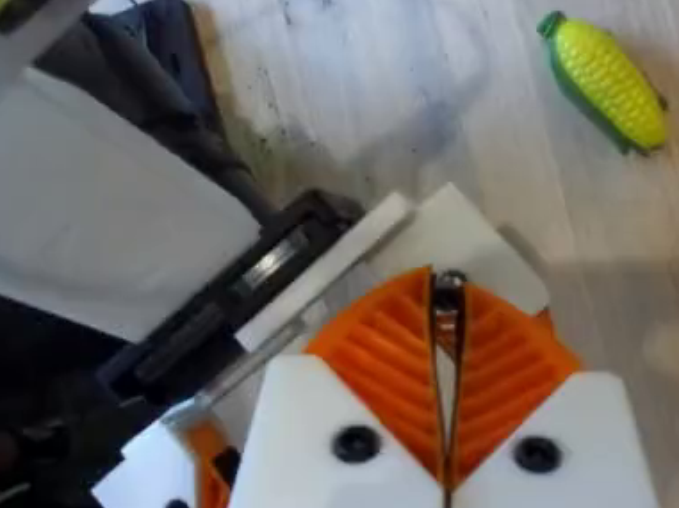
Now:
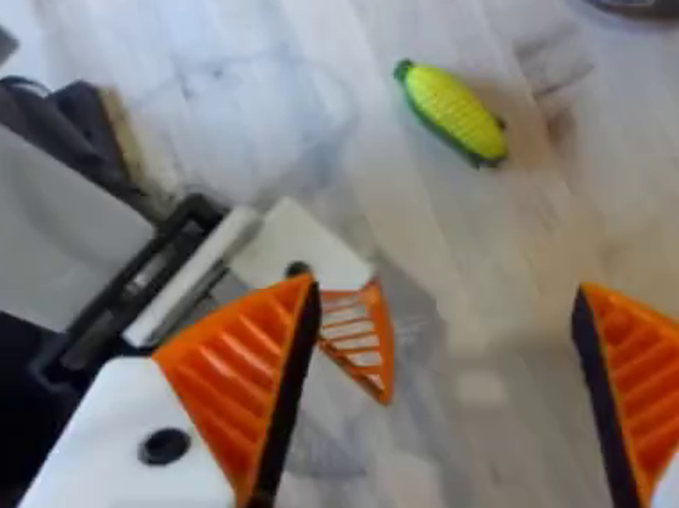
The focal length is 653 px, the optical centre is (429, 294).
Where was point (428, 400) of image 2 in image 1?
hidden
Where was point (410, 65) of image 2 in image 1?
[562, 19]
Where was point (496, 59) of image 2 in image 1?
[666, 23]
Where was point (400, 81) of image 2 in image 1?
[546, 37]
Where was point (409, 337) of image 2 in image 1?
hidden
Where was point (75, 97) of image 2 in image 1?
[164, 10]
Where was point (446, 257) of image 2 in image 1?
[571, 256]
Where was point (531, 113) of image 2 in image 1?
out of view
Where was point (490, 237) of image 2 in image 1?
[628, 240]
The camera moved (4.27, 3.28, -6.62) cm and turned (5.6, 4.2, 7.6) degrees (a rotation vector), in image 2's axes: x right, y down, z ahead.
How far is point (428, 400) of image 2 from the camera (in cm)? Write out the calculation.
Match in image 1: hidden, so can't triangulate
Depth ~ 45.5 cm
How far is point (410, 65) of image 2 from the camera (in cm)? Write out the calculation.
Match in image 1: (562, 19)
Lens distortion: small
With the camera's turn undone = (562, 19) rotated by (-5.6, -4.2, -7.6) degrees = (478, 82)
Shift in x = 478 - 410 = 68 px
Pixels from centre = 478 - 429 = 49 px
Depth = (focal length * move right - pixels from centre * move ahead) / shift = (653 * 4.27 - 49 * (-6.62)) / 68 = (2788.31 - (-324.38)) / 68 = 3112.69 / 68 = 45.8 cm
